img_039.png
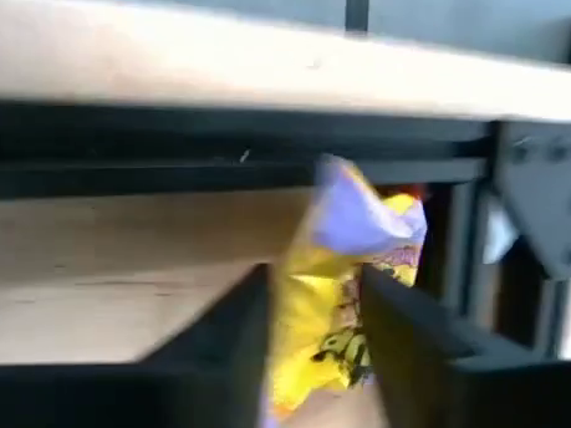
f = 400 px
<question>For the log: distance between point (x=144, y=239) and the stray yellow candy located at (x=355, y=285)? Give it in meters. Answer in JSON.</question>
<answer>{"result_m": 0.057}</answer>
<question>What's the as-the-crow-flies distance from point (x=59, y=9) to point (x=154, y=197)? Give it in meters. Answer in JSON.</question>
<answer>{"result_m": 0.048}</answer>
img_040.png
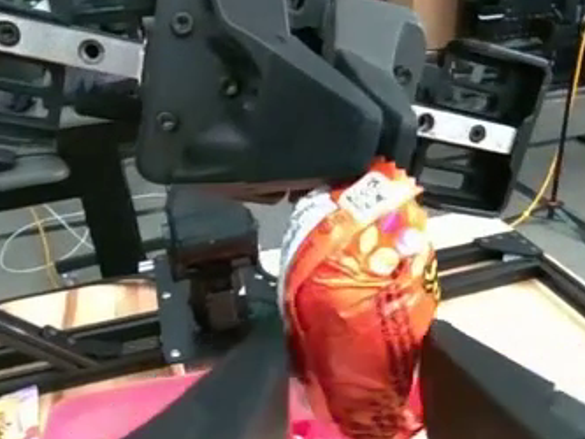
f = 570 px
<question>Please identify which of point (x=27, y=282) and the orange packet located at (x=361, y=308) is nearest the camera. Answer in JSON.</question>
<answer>{"result": "orange packet located at (x=361, y=308)"}</answer>
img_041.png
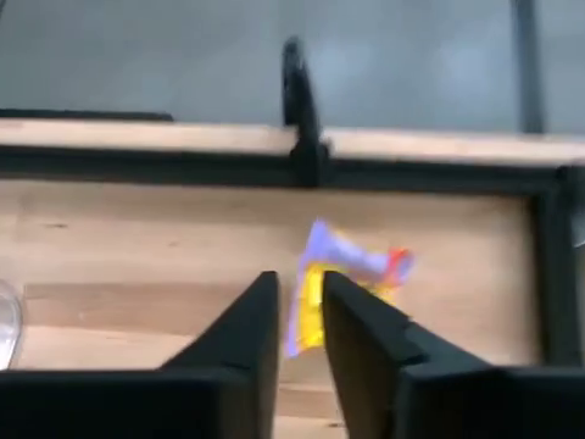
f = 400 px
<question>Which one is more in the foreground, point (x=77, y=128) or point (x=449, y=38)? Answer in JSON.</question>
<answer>{"result": "point (x=77, y=128)"}</answer>
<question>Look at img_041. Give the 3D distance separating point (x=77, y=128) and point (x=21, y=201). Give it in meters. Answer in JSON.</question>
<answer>{"result_m": 0.064}</answer>
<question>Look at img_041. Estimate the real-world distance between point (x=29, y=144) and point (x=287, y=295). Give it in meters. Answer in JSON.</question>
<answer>{"result_m": 0.204}</answer>
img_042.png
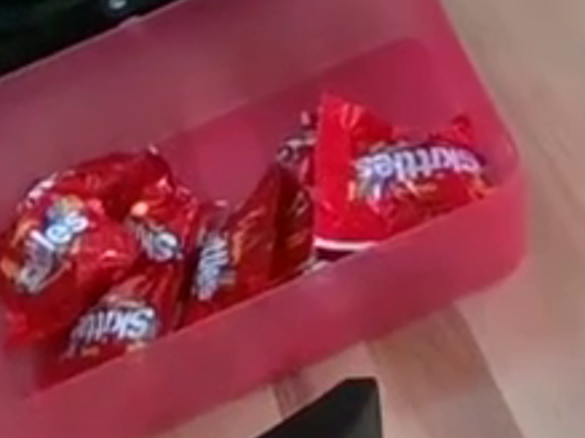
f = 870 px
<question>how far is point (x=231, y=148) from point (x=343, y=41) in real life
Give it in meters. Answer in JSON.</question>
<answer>{"result_m": 0.082}</answer>
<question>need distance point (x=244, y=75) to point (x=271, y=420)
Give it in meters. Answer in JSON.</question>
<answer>{"result_m": 0.191}</answer>
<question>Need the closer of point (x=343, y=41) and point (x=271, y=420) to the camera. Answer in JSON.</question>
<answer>{"result": "point (x=271, y=420)"}</answer>
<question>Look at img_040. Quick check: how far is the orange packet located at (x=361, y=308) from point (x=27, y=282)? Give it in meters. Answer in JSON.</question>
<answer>{"result_m": 2.544}</answer>
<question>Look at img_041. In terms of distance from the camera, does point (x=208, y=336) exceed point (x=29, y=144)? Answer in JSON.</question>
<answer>{"result": false}</answer>
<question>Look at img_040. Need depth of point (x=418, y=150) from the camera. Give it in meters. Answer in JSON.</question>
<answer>{"result_m": 0.199}</answer>
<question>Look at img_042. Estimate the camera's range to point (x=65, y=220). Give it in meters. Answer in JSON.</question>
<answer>{"result_m": 0.433}</answer>
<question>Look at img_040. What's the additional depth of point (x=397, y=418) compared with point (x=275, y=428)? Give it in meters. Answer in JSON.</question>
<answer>{"result_m": 0.021}</answer>
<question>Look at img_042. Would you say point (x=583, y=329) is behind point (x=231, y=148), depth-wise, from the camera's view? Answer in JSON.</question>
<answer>{"result": false}</answer>
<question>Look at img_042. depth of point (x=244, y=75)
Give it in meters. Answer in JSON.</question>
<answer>{"result_m": 0.480}</answer>
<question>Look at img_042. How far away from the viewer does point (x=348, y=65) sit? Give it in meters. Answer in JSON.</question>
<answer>{"result_m": 0.477}</answer>
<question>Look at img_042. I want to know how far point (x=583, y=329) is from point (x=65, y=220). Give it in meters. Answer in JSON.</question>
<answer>{"result_m": 0.241}</answer>
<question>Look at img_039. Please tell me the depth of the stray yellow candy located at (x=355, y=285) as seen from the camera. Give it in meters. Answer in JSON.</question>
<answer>{"result_m": 0.102}</answer>
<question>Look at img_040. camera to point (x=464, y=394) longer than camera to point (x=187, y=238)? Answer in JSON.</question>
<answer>{"result": false}</answer>
